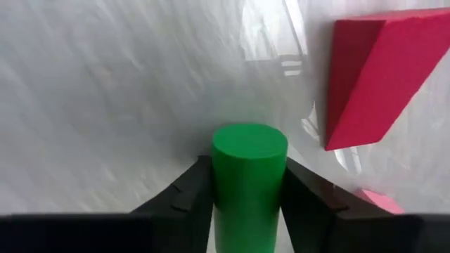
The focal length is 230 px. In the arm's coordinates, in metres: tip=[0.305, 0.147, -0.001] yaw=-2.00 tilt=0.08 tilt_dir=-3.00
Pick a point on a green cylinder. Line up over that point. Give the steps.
Green cylinder: at (249, 183)
Where the gripper would land: (246, 165)
Offset right in the image ~ -0.002 m
Offset up in the image ~ 0.010 m (measured in the arm's xy plane; from this camera angle, the point appears below the landing spot)
Image right, in the arm's axes = (cos(yaw), sin(yaw)) = (cos(-2.00), sin(-2.00)) = (-0.416, -0.909)
Image up, in the arm's axes = (-sin(yaw), cos(yaw)) = (0.909, -0.416)
Move = offset right * image right + offset up * image up = -0.002 * (-0.416, -0.909) + 0.010 * (0.909, -0.416) = (0.010, -0.002) m
Goal = tip + move = (0.305, 0.147) + (0.010, -0.002) = (0.315, 0.145) m
Distance to move = sqrt(0.010**2 + (-0.002)**2) = 0.010 m
Lined up before moving (within 0.02 m)? 0.010 < 0.02, so yes
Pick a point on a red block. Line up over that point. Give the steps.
Red block: at (373, 78)
Where the gripper would land: (246, 165)
Offset right in the image ~ 0.042 m
Offset up in the image ~ 0.045 m
Image right, in the arm's axes = (cos(yaw), sin(yaw)) = (cos(-2.00), sin(-2.00)) = (-0.416, -0.909)
Image up, in the arm's axes = (-sin(yaw), cos(yaw)) = (0.909, -0.416)
Move = offset right * image right + offset up * image up = 0.042 * (-0.416, -0.909) + 0.045 * (0.909, -0.416) = (0.023, -0.057) m
Goal = tip + move = (0.305, 0.147) + (0.023, -0.057) = (0.328, 0.090) m
Distance to move = sqrt(0.023**2 + (-0.057)**2) = 0.061 m
Lined up before moving (within 0.02 m)? 0.061 >= 0.02, so no
